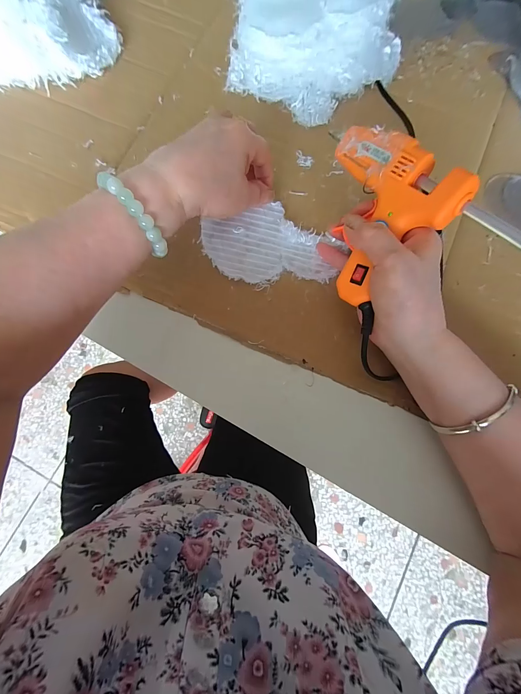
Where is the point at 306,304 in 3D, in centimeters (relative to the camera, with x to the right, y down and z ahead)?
(4.4, -4.0, 27.4)

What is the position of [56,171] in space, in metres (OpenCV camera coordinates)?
(-0.215, -0.185, 0.305)

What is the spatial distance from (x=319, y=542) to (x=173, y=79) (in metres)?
1.16

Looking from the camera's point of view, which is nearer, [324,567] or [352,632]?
[352,632]

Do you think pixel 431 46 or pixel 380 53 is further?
pixel 431 46

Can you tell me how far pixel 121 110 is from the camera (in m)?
0.33

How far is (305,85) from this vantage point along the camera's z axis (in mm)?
312

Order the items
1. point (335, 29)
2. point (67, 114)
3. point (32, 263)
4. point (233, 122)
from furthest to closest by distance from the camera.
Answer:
point (67, 114) > point (335, 29) > point (233, 122) > point (32, 263)

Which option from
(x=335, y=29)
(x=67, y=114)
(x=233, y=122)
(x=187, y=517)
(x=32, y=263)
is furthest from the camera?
(x=67, y=114)

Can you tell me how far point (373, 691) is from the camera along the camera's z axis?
0.16m

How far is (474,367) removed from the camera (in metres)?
0.21

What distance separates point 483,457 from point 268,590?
0.18 m

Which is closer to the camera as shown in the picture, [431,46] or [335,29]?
[335,29]

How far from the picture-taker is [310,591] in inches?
7.92

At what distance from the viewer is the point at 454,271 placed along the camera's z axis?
0.938ft

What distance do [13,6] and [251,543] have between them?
1.788ft

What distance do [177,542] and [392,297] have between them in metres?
0.24

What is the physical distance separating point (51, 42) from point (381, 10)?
0.34 metres

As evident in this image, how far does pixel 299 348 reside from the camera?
26.9cm

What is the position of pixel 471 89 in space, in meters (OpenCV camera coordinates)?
(0.243, -0.297, 0.334)

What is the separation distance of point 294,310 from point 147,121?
27.5 cm

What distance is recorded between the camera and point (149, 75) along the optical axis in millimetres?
336

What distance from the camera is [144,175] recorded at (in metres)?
0.19
